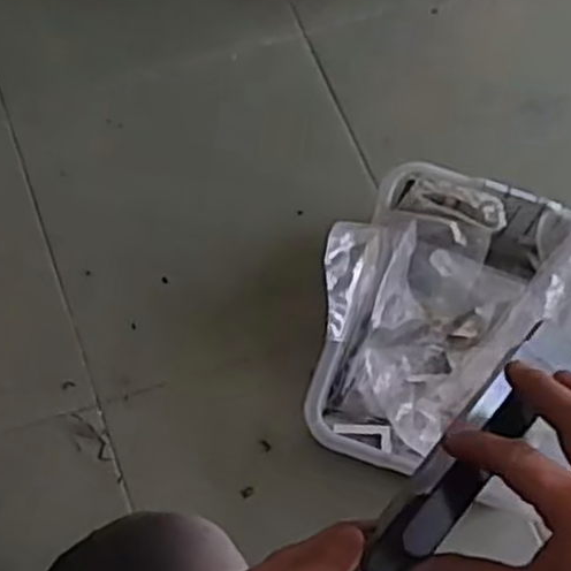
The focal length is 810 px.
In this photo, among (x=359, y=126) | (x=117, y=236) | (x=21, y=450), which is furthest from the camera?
(x=359, y=126)

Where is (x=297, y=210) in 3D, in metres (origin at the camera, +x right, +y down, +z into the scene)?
(0.010, -0.088, 1.031)

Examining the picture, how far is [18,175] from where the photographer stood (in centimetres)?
99.3

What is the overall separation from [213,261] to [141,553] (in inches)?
20.05

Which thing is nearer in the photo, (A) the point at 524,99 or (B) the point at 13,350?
(B) the point at 13,350

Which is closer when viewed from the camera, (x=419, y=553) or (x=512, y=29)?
(x=419, y=553)

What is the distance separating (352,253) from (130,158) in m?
0.323

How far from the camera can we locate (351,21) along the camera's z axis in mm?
1185

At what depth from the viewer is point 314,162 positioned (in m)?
1.073

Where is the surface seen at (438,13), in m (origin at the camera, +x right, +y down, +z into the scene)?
(0.191, -0.353, 1.197)

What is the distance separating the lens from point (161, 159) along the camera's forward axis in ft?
3.431

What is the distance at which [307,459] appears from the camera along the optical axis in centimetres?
89.7

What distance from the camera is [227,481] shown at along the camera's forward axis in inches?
34.47

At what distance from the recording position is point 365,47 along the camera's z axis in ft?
3.833

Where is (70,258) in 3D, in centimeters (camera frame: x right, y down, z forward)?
(-25.7, -3.3, 96.1)

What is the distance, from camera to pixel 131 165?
1036mm

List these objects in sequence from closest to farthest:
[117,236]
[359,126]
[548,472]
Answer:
[548,472] < [117,236] < [359,126]

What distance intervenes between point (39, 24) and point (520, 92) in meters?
0.641

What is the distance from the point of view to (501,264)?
1.018m

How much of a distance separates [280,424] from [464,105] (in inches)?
19.22

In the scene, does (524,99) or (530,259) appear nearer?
(530,259)

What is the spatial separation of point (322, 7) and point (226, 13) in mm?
131

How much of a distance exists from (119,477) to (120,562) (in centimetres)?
34.8
